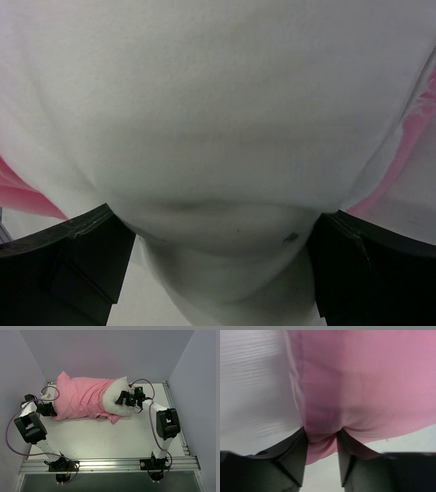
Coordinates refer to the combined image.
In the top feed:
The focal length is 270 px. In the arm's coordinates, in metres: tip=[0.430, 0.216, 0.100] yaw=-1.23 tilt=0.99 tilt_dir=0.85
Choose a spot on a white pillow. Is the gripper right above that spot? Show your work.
White pillow: pixel (218, 114)
Where the gripper would land: (210, 195)
Error right in the image ~ 0.034 m
Error up in the image ~ 0.038 m
Image right, in the arm's axes = (cos(yaw), sin(yaw)) = (cos(-1.23), sin(-1.23)) = (0.334, -0.942)
Image up, in the arm's axes = (-sin(yaw), cos(yaw)) = (0.942, 0.334)
Move = error right * image right + error up * image up = 0.034 * (0.334, -0.942) + 0.038 * (0.942, 0.334) = (0.047, -0.019) m
Goal = tip + move = (0.430, 0.216) + (0.047, -0.019) = (0.477, 0.197) m
Distance to move = sqrt(0.047**2 + (-0.019)**2) = 0.051 m
Lined up (within 0.02 m)? 0.051 >= 0.02, so no
